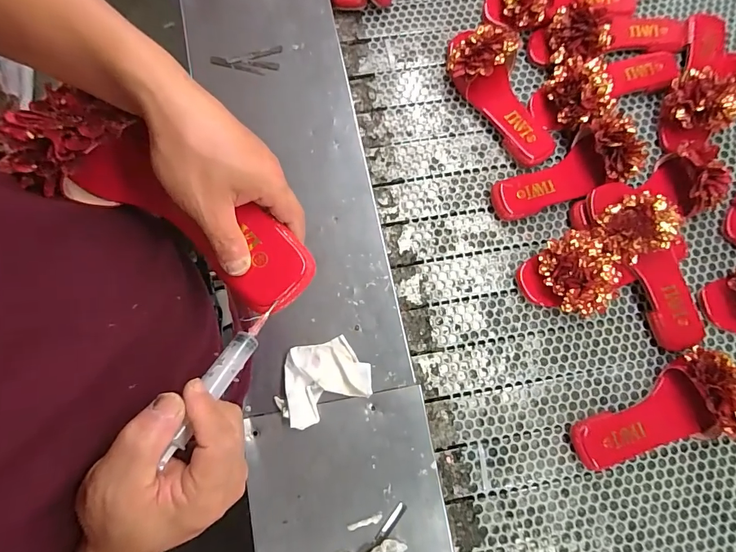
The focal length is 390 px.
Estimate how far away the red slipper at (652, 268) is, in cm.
54.9
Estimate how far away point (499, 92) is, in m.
0.568
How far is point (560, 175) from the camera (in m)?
0.536
